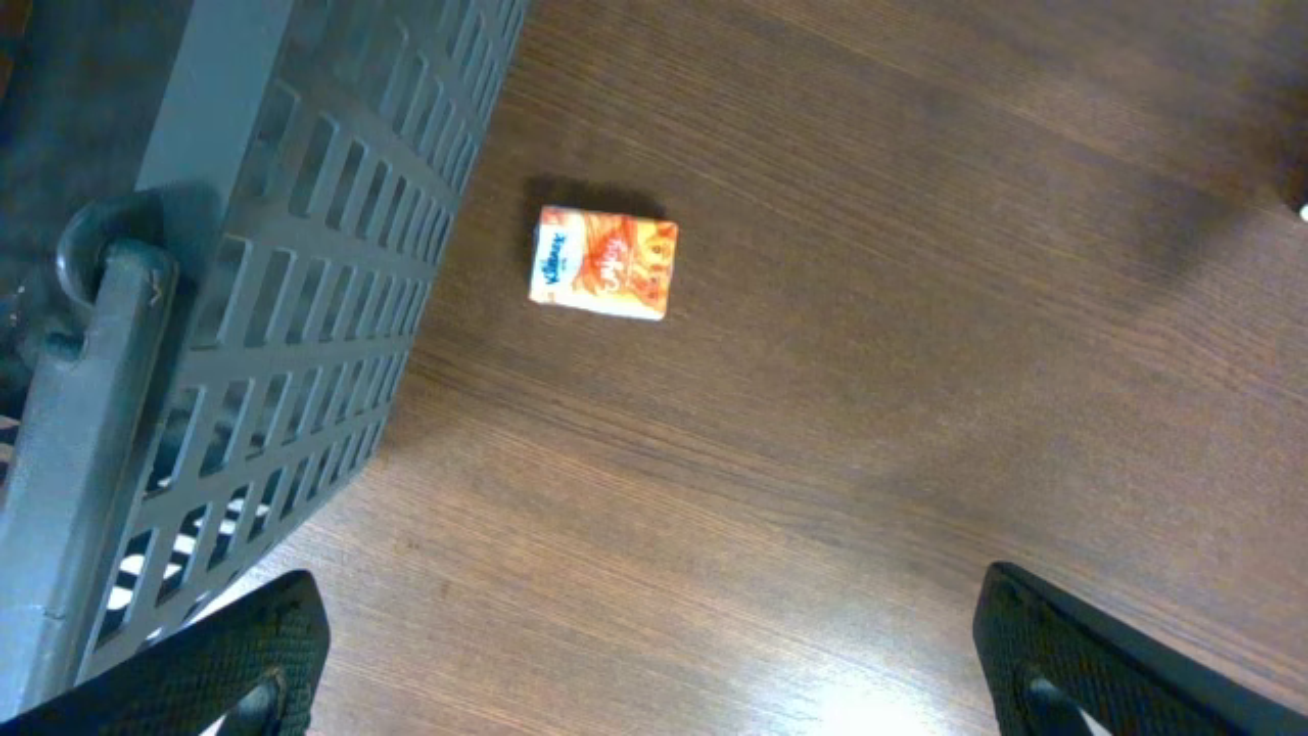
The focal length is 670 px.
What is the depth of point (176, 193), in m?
0.11
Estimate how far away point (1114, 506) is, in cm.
39.6
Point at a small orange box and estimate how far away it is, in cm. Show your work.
Pixel: (601, 268)
Opposite edges: (537, 253), (670, 272)
Size in pixels = √((670 - 537)² + (272 - 253)²) = 134 px
Actual size ≈ 7.3 cm
Depth = focal length × actual size / size in pixels = 670 × 7.3 / 134 = 36.5 cm
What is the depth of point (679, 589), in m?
0.40
